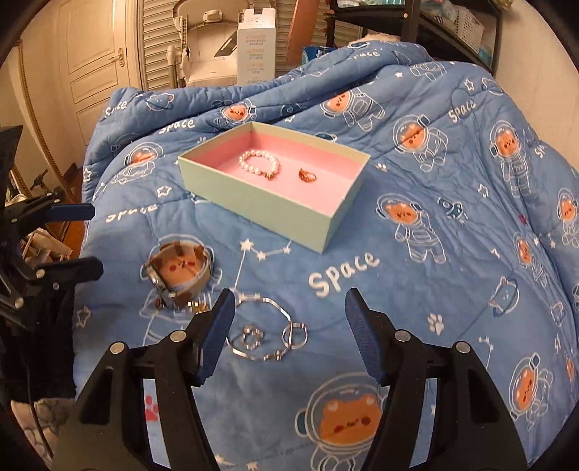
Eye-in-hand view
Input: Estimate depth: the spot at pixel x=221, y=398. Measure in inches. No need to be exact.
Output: 5 in
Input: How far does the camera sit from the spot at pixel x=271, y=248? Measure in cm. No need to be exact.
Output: 21 cm
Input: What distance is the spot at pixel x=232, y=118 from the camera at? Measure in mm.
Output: 378 mm
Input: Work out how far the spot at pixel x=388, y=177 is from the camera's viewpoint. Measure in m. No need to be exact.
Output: 0.32 m
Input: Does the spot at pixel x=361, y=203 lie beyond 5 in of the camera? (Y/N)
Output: Y
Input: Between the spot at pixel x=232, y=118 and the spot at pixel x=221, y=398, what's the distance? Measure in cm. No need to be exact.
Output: 43 cm
